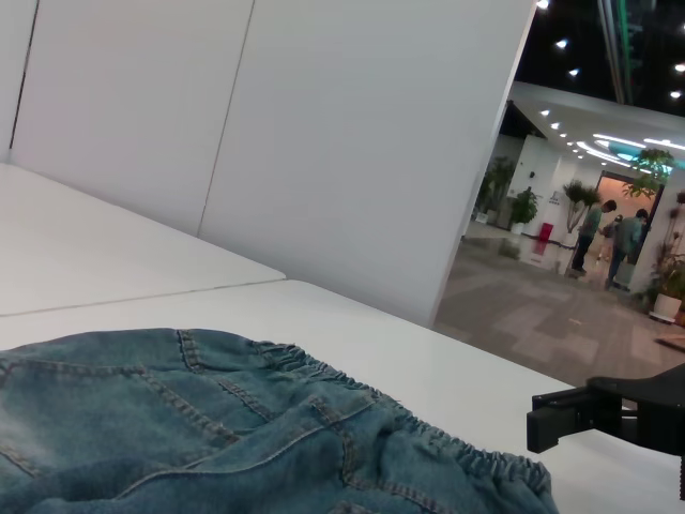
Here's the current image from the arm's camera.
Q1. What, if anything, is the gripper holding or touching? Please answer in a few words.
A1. Nothing visible

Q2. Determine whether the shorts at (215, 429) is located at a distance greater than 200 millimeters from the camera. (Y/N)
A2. Y.

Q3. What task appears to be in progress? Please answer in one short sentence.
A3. The robot appears to be preparing to handle or fold a denim garment on a white table.

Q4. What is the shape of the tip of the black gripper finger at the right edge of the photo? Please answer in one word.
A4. Rectangular

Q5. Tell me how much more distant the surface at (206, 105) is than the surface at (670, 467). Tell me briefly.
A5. 413 millimeters more distance.

